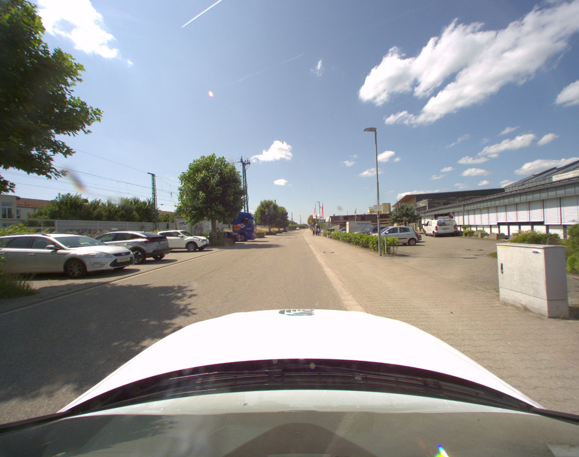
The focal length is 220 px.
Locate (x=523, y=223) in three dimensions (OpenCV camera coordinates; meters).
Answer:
(15.60, -0.22, 14.68)

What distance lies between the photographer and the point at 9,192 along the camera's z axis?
17.5 feet

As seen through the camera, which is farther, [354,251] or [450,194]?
[450,194]

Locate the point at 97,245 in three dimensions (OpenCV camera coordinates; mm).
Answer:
(-7339, 683, 8119)

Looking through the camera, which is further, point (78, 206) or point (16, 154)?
point (78, 206)

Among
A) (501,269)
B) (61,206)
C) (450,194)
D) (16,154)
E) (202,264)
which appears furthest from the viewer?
(450,194)

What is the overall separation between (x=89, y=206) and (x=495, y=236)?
5052cm

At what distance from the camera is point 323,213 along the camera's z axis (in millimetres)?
58795

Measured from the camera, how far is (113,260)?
24.7 feet

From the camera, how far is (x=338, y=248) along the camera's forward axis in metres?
15.4

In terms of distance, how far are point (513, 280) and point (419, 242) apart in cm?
1565

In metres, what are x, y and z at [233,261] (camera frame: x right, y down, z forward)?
(-2.92, 1.65, 10.60)

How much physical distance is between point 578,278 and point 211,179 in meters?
20.1

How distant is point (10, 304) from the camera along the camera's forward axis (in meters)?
4.61

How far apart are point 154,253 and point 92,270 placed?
3.08m

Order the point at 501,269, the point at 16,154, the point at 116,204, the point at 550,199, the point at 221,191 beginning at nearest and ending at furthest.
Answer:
the point at 501,269, the point at 16,154, the point at 550,199, the point at 221,191, the point at 116,204

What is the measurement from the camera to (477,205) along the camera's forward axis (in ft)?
63.0

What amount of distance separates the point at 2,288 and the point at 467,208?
2887cm

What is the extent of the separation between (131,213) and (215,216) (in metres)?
30.9

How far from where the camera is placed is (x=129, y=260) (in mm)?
8081

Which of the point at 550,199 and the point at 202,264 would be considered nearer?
the point at 202,264

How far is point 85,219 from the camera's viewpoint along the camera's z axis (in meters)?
32.8

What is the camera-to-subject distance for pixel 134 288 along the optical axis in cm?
593
